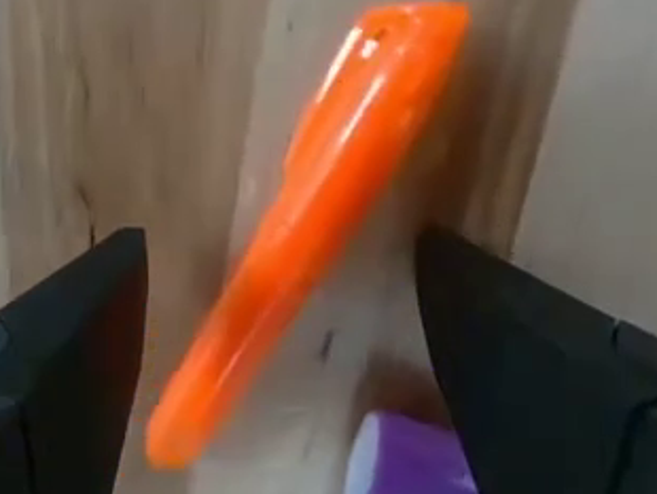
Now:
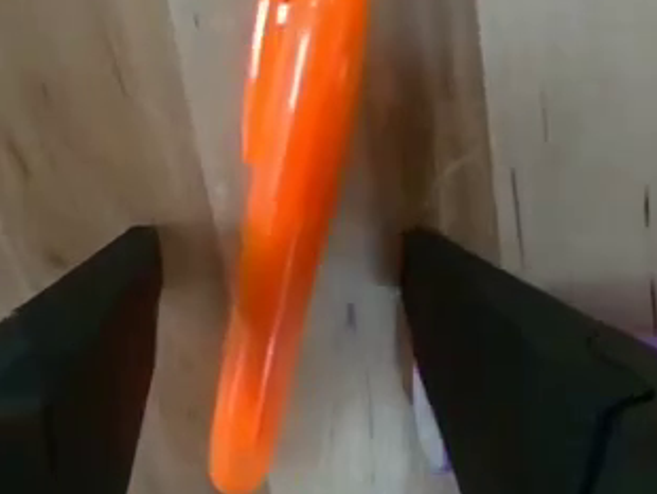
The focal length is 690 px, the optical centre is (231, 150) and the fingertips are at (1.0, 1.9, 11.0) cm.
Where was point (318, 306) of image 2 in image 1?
[299, 326]
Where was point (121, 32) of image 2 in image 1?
[218, 21]
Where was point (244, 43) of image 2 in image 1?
[320, 64]
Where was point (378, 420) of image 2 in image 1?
[315, 448]
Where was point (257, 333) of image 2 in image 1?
[228, 340]
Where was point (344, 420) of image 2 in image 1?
[286, 439]
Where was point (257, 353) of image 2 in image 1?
[222, 356]
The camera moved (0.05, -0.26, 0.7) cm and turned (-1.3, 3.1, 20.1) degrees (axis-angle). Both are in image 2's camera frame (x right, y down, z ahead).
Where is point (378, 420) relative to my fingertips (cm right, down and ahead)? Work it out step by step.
Match in image 1: (315, 448)
Lens distortion: small
With the camera's turn undone = (315, 448) rotated by (1.3, -3.1, -20.1) degrees = (370, 388)
Parallax in y = 388 − 420 = -32 px
Pixels from centre = 388 − 150 = 238 px
Depth = (focal length × move down − pixels from centre × move ahead) ÷ parallax = (690 × (-0.26) − 238 × 0.7) ÷ (-32) = (-179.4 − 166.6) ÷ (-32) = -346 ÷ (-32) = 10.8 cm
Right of the camera = (x − centre x) × depth ÷ focal length = (378 − 231) × 10.8 ÷ 690 = 2.3 cm
Down from the camera = (y − centre y) × depth ÷ focal length = (420 − 150) × 10.8 ÷ 690 = 4.2 cm
Offset = (right, down, depth) − fingertips = (2.3, 4.2, 10.8) − (1.0, 1.9, 11.0) = (1.3, 2.3, -0.2) cm
Is that point where the fingertips would close? no
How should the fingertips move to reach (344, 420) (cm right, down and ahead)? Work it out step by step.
Match in image 1: (286, 439)
Lens distortion: small
With the camera's turn undone = (286, 439) rotated by (1.3, -3.1, -20.1) degrees = (341, 390)
Parallax in y = 390 − 420 = -30 px
Pixels from centre = 390 − 150 = 240 px
Depth = (focal length × move down − pixels from centre × move ahead) ÷ parallax = (690 × (-0.26) − 240 × 0.7) ÷ (-30) = (-179.4 − 168) ÷ (-30) = -347.4 ÷ (-30) = 11.6 cm
Right of the camera = (x − centre x) × depth ÷ focal length = (344 − 231) × 11.6 ÷ 690 = 1.9 cm
Down from the camera = (y − centre y) × depth ÷ focal length = (420 − 150) × 11.6 ÷ 690 = 4.5 cm
Offset = (right, down, depth) − fingertips = (1.9, 4.5, 11.6) − (1.0, 1.9, 11.0) = (0.9, 2.6, 0.6) cm
Is that point where the fingertips would close? no
